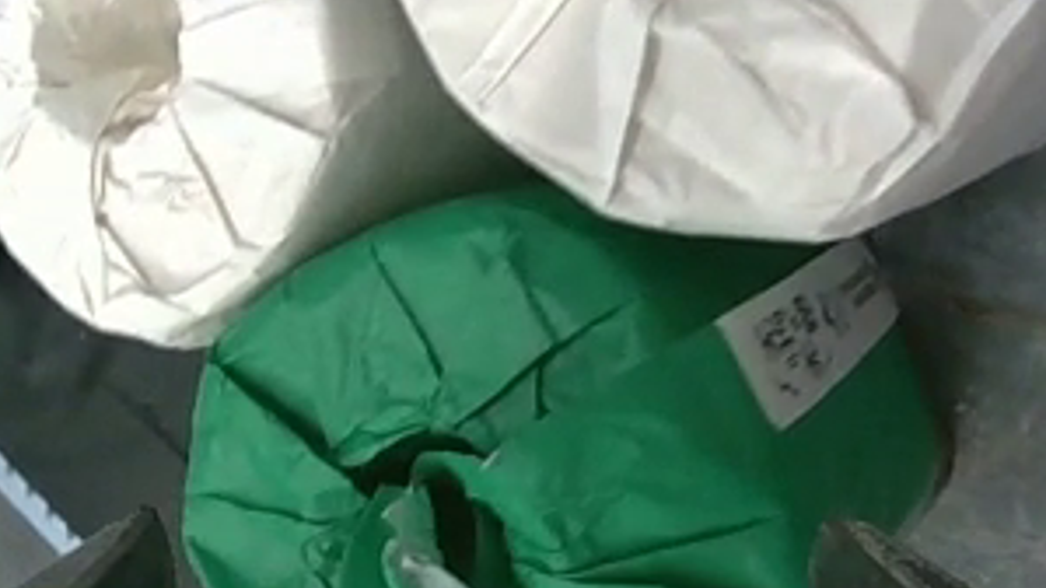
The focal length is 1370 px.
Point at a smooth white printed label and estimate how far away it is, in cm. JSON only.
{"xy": [799, 337], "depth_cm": 22.1}
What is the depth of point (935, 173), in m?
0.187
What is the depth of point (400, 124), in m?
0.242
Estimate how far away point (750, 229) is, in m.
0.196
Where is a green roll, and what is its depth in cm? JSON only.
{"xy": [526, 460], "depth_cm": 19.9}
